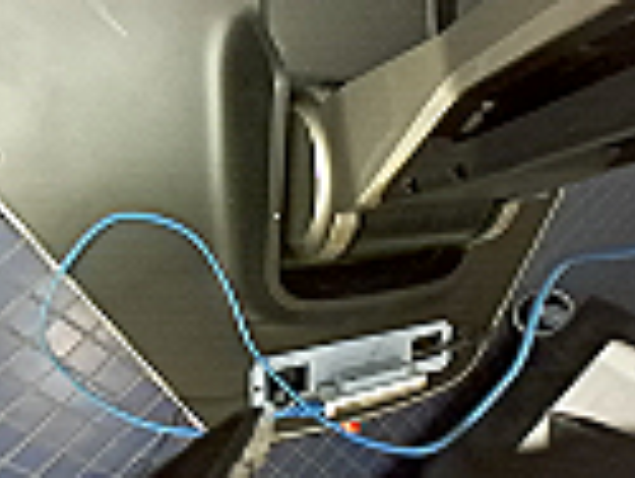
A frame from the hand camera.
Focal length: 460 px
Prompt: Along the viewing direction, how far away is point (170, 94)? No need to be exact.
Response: 31 cm

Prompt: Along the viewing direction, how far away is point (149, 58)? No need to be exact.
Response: 30 cm

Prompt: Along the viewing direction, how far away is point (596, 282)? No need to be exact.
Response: 120 cm

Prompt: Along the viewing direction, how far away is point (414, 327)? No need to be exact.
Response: 45 cm

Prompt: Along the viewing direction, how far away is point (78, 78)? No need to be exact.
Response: 29 cm

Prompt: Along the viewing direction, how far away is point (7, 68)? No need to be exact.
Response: 27 cm

